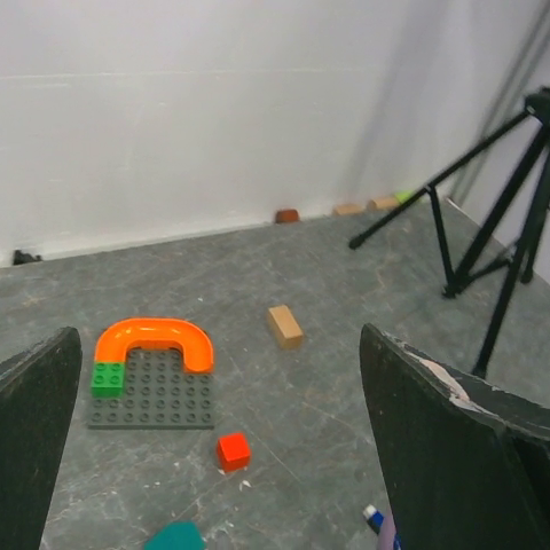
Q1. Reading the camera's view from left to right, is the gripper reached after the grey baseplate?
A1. Yes

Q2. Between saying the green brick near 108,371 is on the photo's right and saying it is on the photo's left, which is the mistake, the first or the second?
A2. The first

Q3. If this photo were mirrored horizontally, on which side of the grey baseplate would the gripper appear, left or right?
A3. Left

